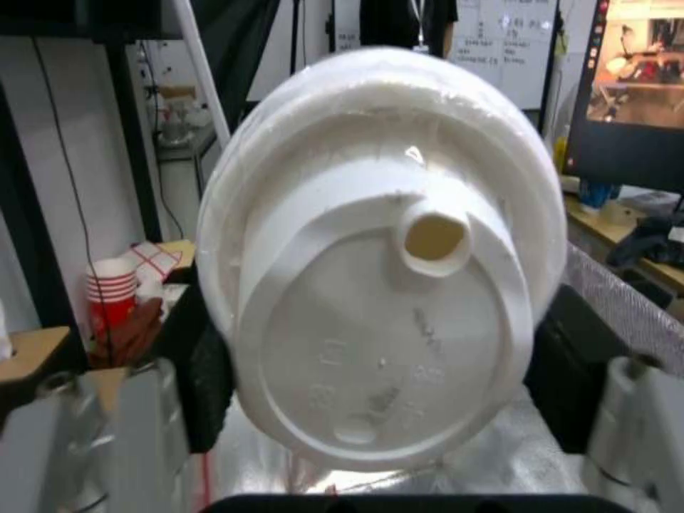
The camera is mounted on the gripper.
Input: Let me know the depth of the spot at 534,66.
1. 2332 millimeters
2. 3289 millimeters
Output: 1
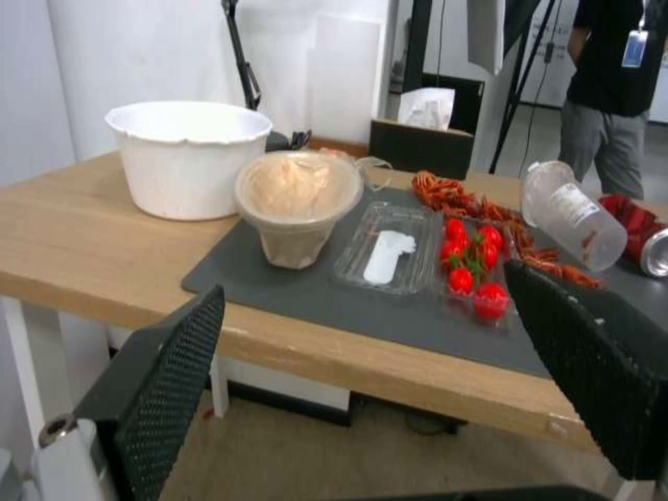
Input: Let me know the depth of the spot at 332,234.
1. 485 millimeters
2. 866 millimeters
Output: 1
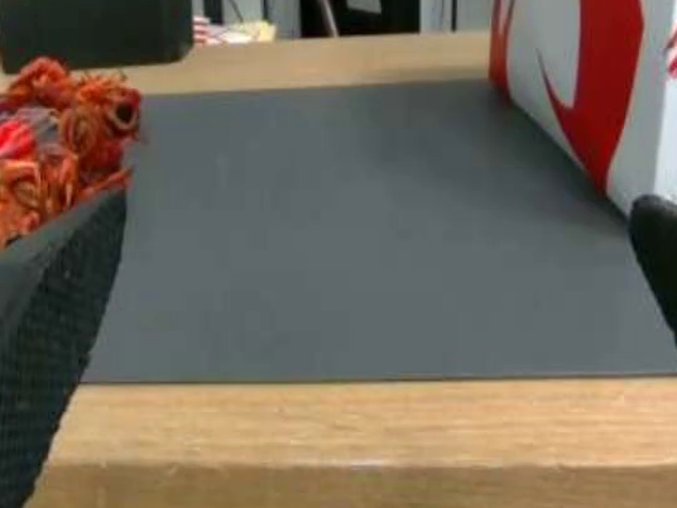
Input: Let me know the depth of the spot at 563,201.
1. 687 millimeters
2. 118 millimeters
3. 382 millimeters
4. 213 millimeters
Output: 3
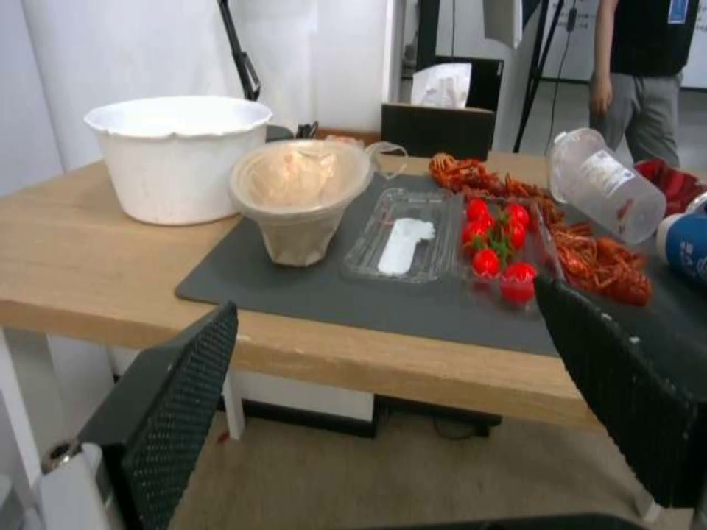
Input: Let me know the depth of the spot at 160,59.
1. 891 millimeters
2. 580 millimeters
3. 377 millimeters
4. 246 millimeters
Output: 1
